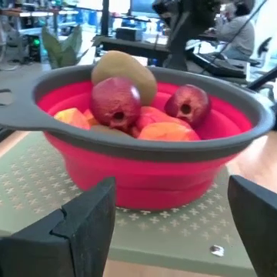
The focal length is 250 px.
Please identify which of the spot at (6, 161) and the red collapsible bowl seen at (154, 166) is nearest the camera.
The red collapsible bowl seen at (154, 166) is closer to the camera.
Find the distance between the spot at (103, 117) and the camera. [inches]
8.5 inches.
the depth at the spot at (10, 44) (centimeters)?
Estimated at 496.6 centimeters.
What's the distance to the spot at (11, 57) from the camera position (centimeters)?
It's about 498.9 centimeters away.
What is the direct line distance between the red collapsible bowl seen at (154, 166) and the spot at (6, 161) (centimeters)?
Around 16.9 centimeters.
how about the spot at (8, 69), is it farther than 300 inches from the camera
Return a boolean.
False
